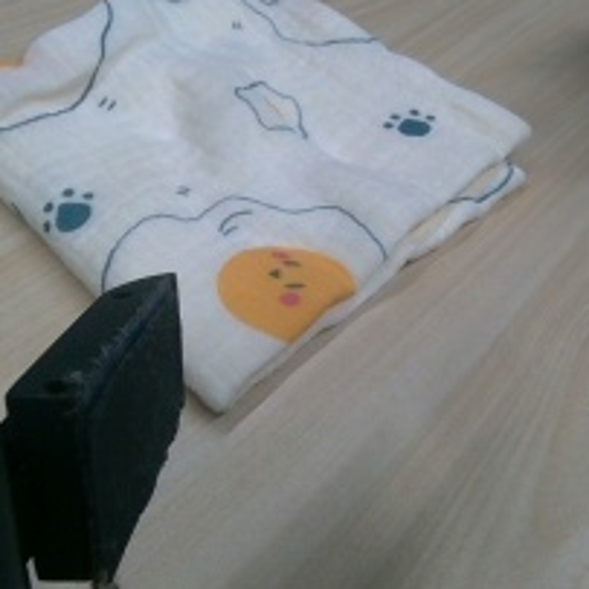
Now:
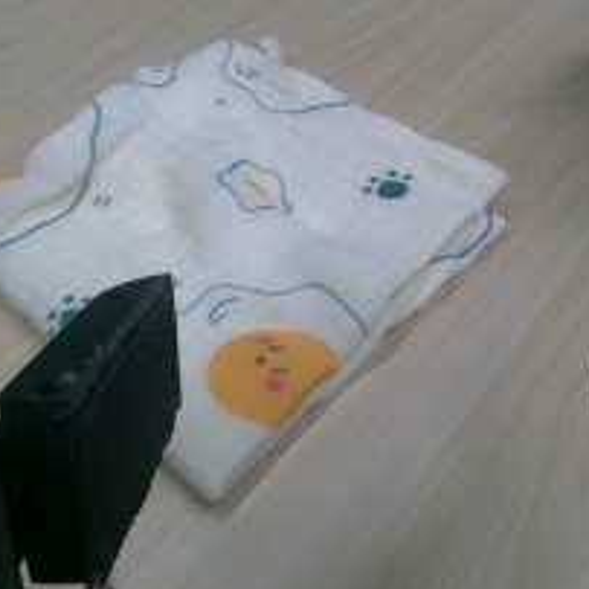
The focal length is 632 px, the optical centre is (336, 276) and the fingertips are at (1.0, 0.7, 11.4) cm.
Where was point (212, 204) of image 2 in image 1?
[228, 118]
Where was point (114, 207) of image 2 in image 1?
[120, 111]
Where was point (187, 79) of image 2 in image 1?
out of view
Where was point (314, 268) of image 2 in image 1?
[334, 191]
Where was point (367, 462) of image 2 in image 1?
[381, 388]
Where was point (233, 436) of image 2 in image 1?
[244, 345]
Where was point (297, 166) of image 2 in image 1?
[315, 95]
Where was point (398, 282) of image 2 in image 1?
[421, 214]
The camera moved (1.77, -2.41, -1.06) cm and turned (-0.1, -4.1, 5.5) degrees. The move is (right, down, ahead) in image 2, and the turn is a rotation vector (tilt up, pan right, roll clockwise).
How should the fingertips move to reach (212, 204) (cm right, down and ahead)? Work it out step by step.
Same point in image 1: (228, 118)
Lens distortion: small
Without the rotation = (228, 118) rotated by (0.1, 4.1, -5.5) degrees = (259, 127)
Parallax in y = 127 − 204 = -77 px
Pixels from centre = 127 − 276 = -149 px
Depth = (focal length × move down − pixels from centre × move ahead) / parallax = (632 × (-2.41) − (-149) × (-1.06)) / (-77) = (-1523.12 − 157.94) / (-77) = -1681.06 / (-77) = 21.8 cm
Right of the camera = (x − centre x) × depth / focal length = (212 − 336) × 21.8 / 632 = -4.3 cm
Down from the camera = (y − centre y) × depth / focal length = (204 − 276) × 21.8 / 632 = -2.5 cm
From the fingertips = (right, down, depth) − fingertips = (-4.3, -2.5, 21.8) − (1.0, 0.7, 11.4) = (-5.3, -3.2, 10.4) cm
Between the fingers? no
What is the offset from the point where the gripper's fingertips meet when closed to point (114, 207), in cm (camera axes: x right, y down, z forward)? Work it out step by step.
Same point in image 1: (120, 111)
Lens distortion: small
Without the rotation = (120, 111) rotated by (0.1, 4.1, -5.5) degrees = (155, 132)
Parallax in y = 132 − 207 = -75 px
Pixels from centre = 132 − 276 = -144 px
Depth = (focal length × move down − pixels from centre × move ahead) / parallax = (632 × (-2.41) − (-144) × (-1.06)) / (-75) = (-1523.12 − 152.64) / (-75) = -1675.76 / (-75) = 22.3 cm
Right of the camera = (x − centre x) × depth / focal length = (114 − 336) × 22.3 / 632 = -7.8 cm
Down from the camera = (y − centre y) × depth / focal length = (207 − 276) × 22.3 / 632 = -2.4 cm
From the fingertips = (right, down, depth) − fingertips = (-7.8, -2.4, 22.3) − (1.0, 0.7, 11.4) = (-8.8, -3.1, 10.9) cm
Between the fingers? no
